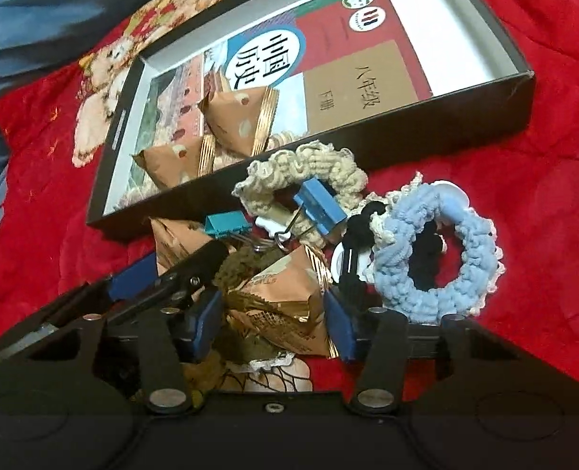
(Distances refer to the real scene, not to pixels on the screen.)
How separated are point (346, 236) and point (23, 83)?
69.7 centimetres

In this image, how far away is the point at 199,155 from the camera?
0.237 metres

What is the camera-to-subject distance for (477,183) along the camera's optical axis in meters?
0.162

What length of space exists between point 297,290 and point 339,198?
58 mm

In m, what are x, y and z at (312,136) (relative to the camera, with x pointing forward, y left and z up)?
(0.169, -0.011, 0.048)

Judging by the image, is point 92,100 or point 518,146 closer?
point 518,146

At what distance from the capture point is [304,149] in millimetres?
169

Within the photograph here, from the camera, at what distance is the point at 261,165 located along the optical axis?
173 millimetres

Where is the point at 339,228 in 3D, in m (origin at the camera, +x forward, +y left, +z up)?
(0.170, -0.024, 0.003)

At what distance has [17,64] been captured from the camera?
462 mm

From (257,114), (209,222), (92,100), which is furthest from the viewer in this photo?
(92,100)

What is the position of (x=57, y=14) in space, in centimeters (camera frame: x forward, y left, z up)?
(45.2, 42.8, 40.0)

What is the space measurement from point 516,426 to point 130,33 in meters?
0.631

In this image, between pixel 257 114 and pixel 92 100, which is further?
pixel 92 100

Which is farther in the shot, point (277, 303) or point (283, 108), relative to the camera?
point (283, 108)

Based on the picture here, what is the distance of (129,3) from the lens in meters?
0.516

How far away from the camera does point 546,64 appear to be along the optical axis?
0.517ft

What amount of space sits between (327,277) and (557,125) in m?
0.150

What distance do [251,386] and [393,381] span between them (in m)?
0.108

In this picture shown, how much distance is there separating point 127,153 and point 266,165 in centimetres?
19.9

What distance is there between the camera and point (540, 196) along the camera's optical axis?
138mm

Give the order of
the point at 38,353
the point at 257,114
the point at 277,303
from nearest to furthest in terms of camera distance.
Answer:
the point at 38,353 < the point at 277,303 < the point at 257,114

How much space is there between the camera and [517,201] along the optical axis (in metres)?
0.145
